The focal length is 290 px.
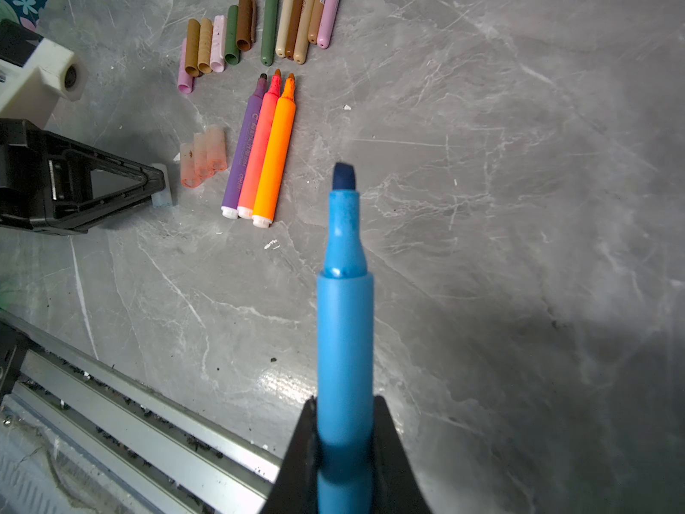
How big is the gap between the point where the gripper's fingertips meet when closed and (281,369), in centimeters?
10.8

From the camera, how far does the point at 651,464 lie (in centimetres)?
12.4

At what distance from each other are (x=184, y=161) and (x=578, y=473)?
1.070ft

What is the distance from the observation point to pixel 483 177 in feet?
0.561

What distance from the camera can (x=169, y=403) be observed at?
22.5 centimetres

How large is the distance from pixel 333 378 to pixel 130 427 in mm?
252

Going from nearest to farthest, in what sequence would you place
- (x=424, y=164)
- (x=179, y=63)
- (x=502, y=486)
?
1. (x=502, y=486)
2. (x=424, y=164)
3. (x=179, y=63)

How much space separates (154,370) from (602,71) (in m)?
0.360

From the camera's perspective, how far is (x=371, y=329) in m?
0.071

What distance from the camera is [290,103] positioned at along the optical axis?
0.741 ft

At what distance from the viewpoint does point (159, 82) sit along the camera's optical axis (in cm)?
31.9

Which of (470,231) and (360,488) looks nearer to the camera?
(360,488)

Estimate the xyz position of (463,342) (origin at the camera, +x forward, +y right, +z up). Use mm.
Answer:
(159, 66, -43)

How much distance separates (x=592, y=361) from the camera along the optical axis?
0.451ft

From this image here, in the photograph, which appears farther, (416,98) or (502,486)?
(416,98)

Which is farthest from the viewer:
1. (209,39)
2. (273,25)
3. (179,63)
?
(179,63)

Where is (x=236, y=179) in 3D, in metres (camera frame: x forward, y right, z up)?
(0.226, -0.083, 0.058)

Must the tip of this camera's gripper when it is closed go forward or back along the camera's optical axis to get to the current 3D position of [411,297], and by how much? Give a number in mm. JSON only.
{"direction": "forward", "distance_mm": 77}

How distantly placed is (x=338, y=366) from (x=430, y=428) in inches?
4.65

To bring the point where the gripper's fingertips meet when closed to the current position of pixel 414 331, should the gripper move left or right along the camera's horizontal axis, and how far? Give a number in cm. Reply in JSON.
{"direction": "right", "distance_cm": 4.3}

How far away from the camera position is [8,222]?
7.69 inches

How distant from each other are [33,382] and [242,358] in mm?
266

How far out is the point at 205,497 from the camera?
0.195 m

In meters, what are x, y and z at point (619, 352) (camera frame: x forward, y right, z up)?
(0.135, 0.128, -0.041)

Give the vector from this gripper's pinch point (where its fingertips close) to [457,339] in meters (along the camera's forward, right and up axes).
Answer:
(0.064, 0.065, 0.005)

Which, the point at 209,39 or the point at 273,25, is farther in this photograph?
the point at 209,39

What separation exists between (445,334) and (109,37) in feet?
1.800
